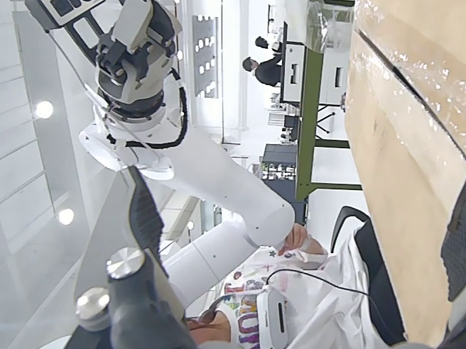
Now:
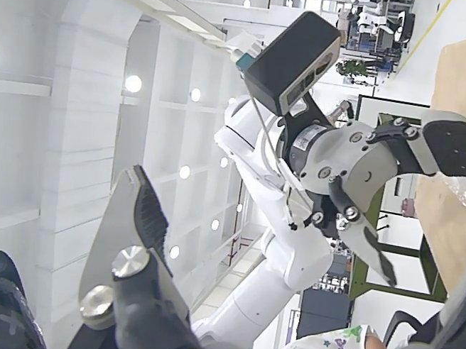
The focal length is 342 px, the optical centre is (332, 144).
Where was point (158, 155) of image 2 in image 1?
[76, 68]
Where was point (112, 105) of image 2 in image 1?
[3, 14]
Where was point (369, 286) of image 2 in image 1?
[314, 185]
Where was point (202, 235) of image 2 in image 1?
hidden
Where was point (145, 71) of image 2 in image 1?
out of view
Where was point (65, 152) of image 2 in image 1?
out of view
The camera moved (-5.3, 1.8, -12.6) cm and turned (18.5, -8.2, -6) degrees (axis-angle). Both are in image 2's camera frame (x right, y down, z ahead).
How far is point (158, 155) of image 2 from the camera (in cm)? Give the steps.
In image 1: (76, 68)
Lens distortion: too large to triangulate
Depth by eye ≈ 573.0 cm
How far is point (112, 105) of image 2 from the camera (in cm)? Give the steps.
In image 1: (3, 14)
Lens distortion: too large to triangulate
Depth by eye ≈ 479.5 cm
